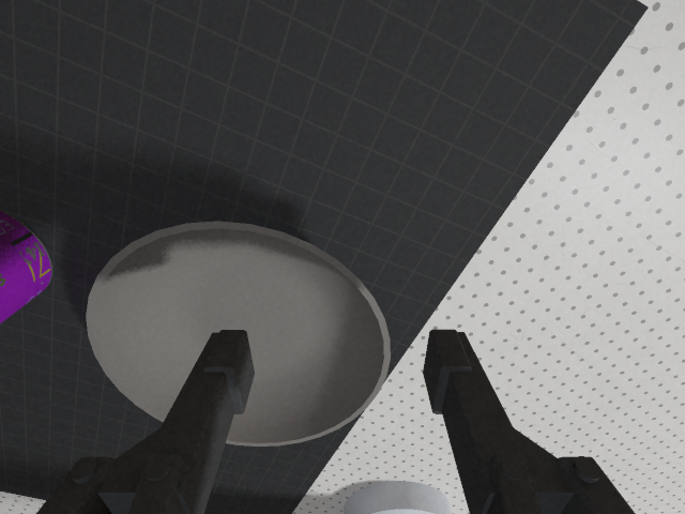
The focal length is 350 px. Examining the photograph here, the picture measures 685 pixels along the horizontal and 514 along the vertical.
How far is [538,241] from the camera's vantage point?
0.171 m

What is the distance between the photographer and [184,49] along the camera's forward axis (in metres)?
0.130

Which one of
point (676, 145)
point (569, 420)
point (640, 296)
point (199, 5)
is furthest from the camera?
point (569, 420)

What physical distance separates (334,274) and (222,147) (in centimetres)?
7.2

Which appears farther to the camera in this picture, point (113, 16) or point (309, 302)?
point (309, 302)

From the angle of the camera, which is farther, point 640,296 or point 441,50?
point 640,296

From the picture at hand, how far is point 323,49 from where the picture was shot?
13.0cm

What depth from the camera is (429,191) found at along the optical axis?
15.6 cm

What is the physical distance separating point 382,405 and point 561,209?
0.157 meters

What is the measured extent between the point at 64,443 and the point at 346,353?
0.737ft

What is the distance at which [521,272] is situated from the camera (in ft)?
0.590

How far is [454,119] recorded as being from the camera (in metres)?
0.141

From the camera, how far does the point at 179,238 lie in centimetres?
14.2

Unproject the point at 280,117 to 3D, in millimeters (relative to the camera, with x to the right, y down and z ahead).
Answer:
(-25, -56, 141)

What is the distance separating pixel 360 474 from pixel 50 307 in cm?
23.7

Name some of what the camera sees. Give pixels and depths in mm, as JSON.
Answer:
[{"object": "bowl", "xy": [253, 290], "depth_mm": 178}]

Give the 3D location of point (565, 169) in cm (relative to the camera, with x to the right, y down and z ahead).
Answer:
(9.8, -3.8, 15.4)

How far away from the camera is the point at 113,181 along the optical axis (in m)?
0.155
